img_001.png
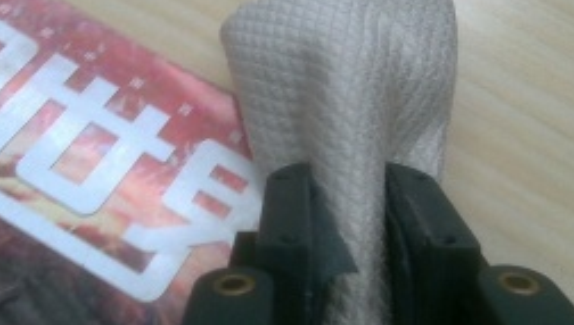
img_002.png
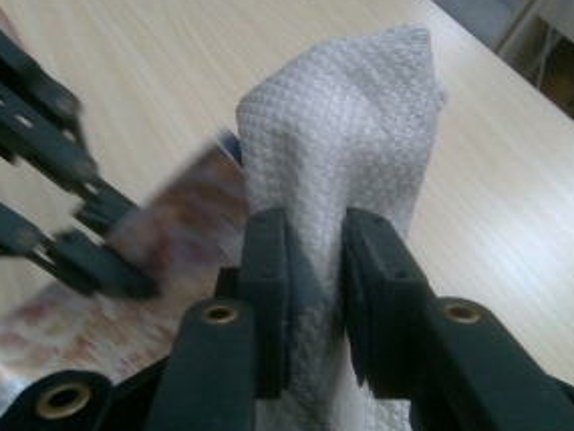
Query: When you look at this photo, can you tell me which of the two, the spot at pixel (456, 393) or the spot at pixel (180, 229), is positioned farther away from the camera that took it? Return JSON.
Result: {"answer": "spot at pixel (180, 229)"}
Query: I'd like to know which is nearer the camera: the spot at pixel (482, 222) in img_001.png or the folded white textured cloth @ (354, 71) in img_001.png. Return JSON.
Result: {"answer": "folded white textured cloth @ (354, 71) in img_001.png"}
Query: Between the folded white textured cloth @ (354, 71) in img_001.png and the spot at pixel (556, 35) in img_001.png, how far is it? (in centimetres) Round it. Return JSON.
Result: {"answer_cm": 11}
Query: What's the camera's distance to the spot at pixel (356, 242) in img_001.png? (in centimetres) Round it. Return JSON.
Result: {"answer_cm": 8}
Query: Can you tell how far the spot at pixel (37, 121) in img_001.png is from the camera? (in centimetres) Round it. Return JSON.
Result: {"answer_cm": 12}
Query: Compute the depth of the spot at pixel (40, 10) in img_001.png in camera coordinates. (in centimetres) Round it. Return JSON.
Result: {"answer_cm": 14}
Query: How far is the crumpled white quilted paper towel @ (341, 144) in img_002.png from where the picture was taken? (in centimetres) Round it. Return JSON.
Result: {"answer_cm": 9}
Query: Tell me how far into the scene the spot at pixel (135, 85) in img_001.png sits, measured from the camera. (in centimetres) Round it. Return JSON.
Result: {"answer_cm": 13}
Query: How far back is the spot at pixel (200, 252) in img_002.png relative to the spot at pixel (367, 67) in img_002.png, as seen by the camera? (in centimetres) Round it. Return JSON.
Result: {"answer_cm": 5}
